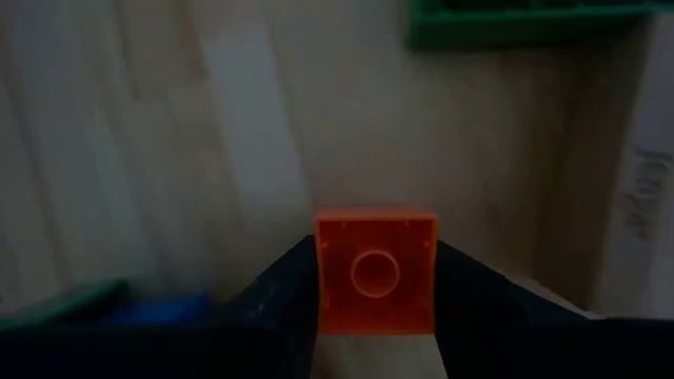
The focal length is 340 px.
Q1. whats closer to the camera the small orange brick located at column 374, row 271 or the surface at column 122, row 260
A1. the small orange brick located at column 374, row 271

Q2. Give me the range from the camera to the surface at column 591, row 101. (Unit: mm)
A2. 100 millimeters

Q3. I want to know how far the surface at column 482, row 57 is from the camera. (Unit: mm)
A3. 106 millimeters

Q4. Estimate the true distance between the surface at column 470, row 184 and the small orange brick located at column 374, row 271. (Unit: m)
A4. 0.046 meters

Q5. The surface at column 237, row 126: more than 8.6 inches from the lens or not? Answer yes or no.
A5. no

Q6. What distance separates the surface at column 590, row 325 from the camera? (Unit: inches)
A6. 1.7 inches

